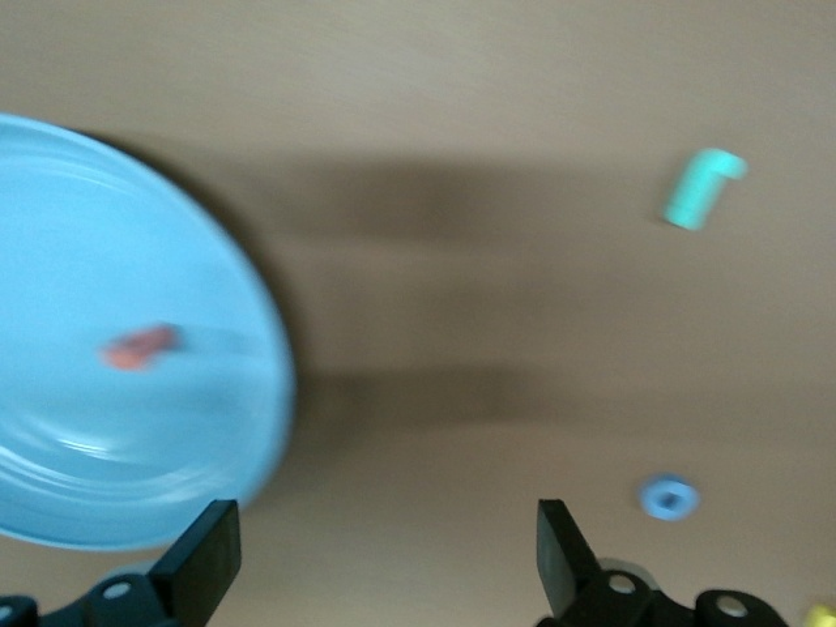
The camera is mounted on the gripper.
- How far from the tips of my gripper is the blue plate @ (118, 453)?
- 16.5 cm
